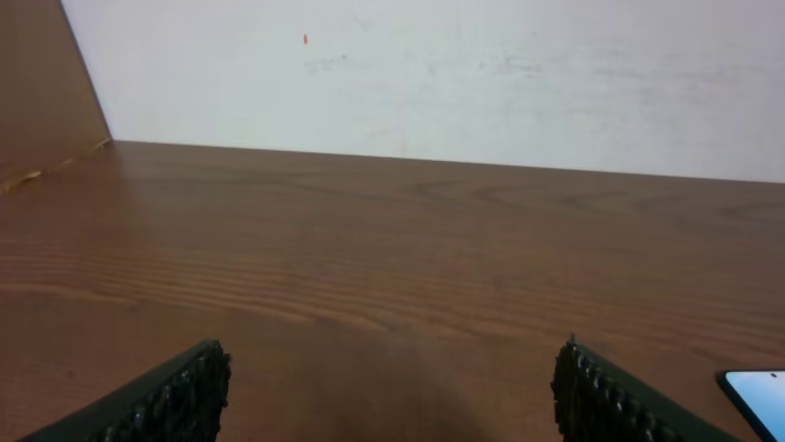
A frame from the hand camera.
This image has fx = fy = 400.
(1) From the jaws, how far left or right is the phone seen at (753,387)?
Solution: right 9.8 inches
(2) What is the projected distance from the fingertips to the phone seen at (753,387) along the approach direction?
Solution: around 4.9 inches
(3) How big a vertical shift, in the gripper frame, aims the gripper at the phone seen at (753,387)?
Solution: down 5.9 inches
